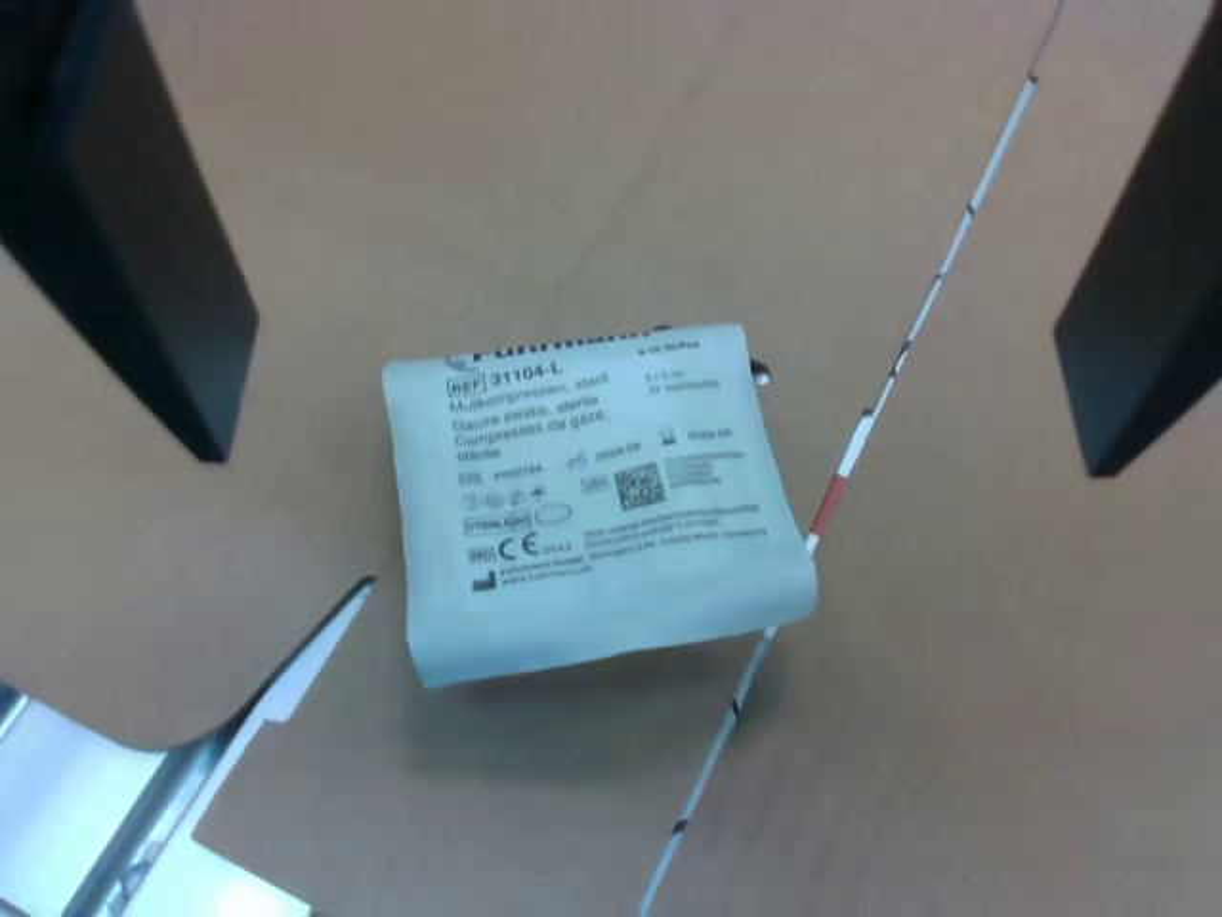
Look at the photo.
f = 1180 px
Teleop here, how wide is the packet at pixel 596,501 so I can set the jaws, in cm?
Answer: 6.9 cm.
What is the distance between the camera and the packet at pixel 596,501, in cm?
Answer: 21.3 cm.
